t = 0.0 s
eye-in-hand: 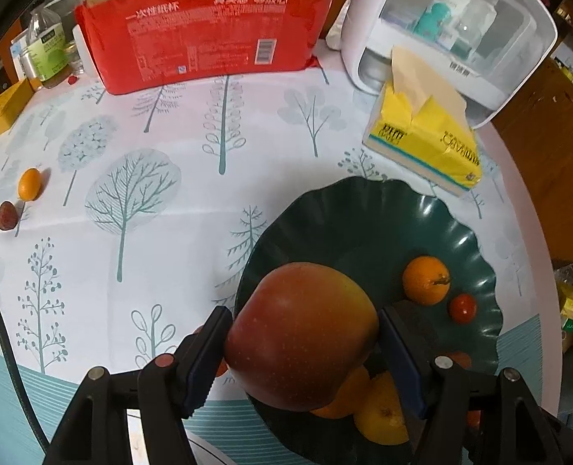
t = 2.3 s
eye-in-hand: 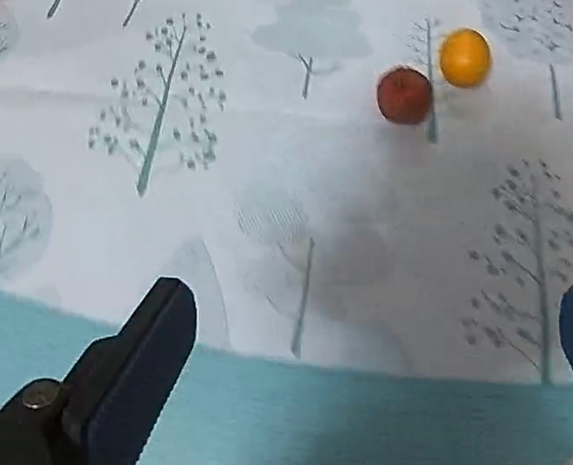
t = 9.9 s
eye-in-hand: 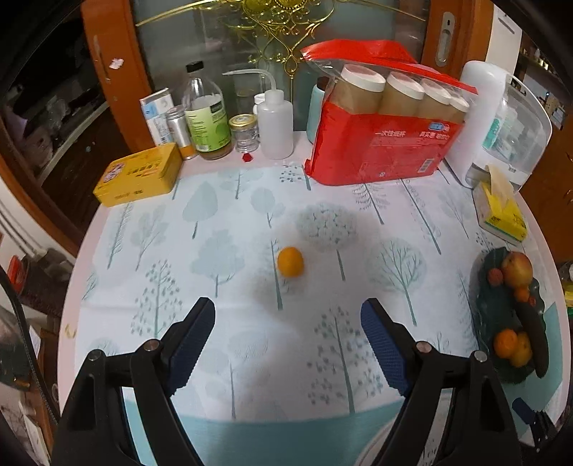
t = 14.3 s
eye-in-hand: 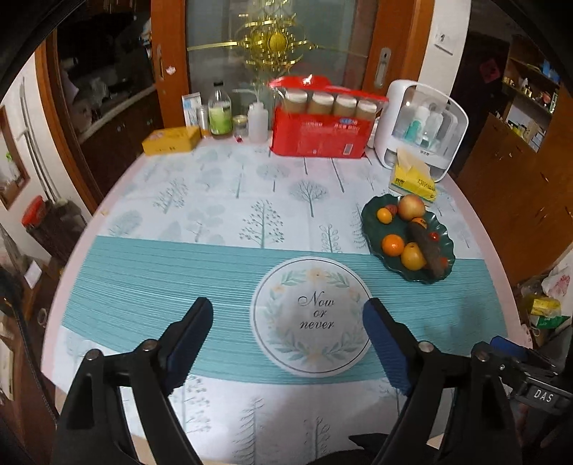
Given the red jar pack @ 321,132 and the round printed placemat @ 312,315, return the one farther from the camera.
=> When the red jar pack @ 321,132 and the round printed placemat @ 312,315 are compared by camera distance, the farther is the red jar pack.
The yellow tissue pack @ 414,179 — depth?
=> In camera coordinates, the yellow tissue pack @ 414,179 has a depth of 50.4 centimetres.
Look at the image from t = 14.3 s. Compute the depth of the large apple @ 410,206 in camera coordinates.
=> The z-distance from the camera to the large apple @ 410,206 is 42.8 centimetres.
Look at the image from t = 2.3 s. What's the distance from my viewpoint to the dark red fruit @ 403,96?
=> The dark red fruit @ 403,96 has a depth from the camera of 27.9 centimetres.
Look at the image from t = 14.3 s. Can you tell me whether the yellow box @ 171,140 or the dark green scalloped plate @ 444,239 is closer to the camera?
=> Checking the yellow box @ 171,140 against the dark green scalloped plate @ 444,239, the one with less depth is the dark green scalloped plate.
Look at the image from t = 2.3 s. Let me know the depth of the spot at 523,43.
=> The spot at 523,43 sits 31.5 centimetres from the camera.
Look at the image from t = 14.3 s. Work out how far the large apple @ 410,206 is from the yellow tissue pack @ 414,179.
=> A string stretched from the large apple @ 410,206 to the yellow tissue pack @ 414,179 would measure 13.7 centimetres.
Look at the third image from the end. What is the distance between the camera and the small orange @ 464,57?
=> The small orange @ 464,57 sits 28.5 centimetres from the camera.
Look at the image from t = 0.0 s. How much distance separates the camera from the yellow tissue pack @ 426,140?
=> Along the camera's viewing axis, the yellow tissue pack @ 426,140 is 21.4 centimetres out.
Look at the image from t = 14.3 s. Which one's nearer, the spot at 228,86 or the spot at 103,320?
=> The nearer to the camera, of the spot at 228,86 and the spot at 103,320, is the spot at 103,320.
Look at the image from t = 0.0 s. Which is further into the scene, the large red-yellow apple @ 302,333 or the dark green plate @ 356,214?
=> Of the pair the large red-yellow apple @ 302,333 and the dark green plate @ 356,214, the one farther out is the dark green plate.
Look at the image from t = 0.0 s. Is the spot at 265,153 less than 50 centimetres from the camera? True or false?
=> True.
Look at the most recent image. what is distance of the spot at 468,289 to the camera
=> The distance from the camera to the spot at 468,289 is 36.8 centimetres.
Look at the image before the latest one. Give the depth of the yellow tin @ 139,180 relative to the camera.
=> Along the camera's viewing axis, the yellow tin @ 139,180 is 32.2 centimetres out.
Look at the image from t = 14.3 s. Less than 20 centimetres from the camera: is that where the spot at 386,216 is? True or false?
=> False.
